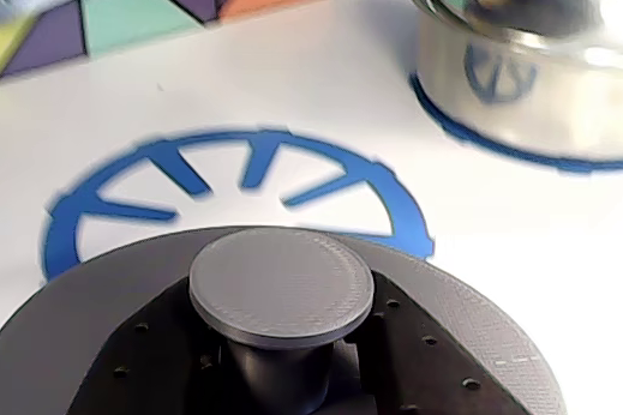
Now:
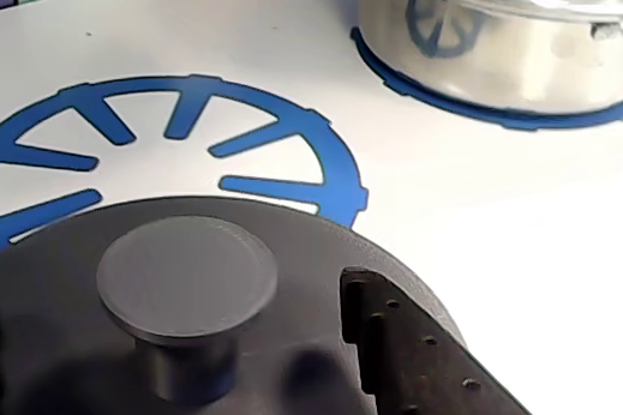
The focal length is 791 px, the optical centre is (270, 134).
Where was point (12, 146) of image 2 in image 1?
[93, 198]
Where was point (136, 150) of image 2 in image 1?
[211, 201]
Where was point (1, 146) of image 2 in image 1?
[83, 199]
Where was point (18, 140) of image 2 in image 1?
[98, 191]
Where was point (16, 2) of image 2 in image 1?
[86, 54]
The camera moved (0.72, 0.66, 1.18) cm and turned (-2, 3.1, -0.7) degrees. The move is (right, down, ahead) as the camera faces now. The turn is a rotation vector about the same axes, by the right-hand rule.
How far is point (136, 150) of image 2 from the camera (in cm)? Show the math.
In image 1: (211, 201)
Lens distortion: small
Without the rotation = (211, 201) rotated by (2, -3.1, 0.7) degrees = (167, 173)
Shift in x = 167 - 136 = 31 px
Pixels from centre = 167 - 270 = -103 px
Depth = (focal length * move right - pixels from centre * move ahead) / shift = (791 * 0.72 - (-103) * 1.18) / 31 = (569.52 - (-121.54)) / 31 = 691.06 / 31 = 22.3 cm
